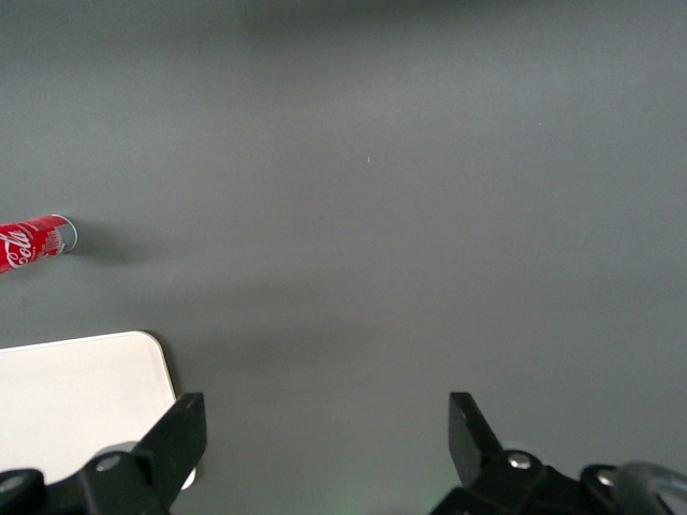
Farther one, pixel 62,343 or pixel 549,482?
Pixel 62,343
